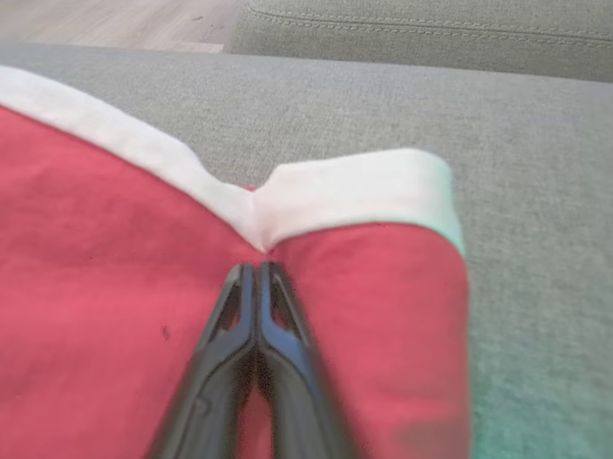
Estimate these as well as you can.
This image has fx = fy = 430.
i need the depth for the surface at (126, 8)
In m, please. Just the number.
1.270
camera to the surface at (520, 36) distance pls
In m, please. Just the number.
0.340
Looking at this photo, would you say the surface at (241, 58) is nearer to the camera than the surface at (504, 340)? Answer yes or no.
No
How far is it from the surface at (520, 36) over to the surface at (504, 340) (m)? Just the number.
0.310
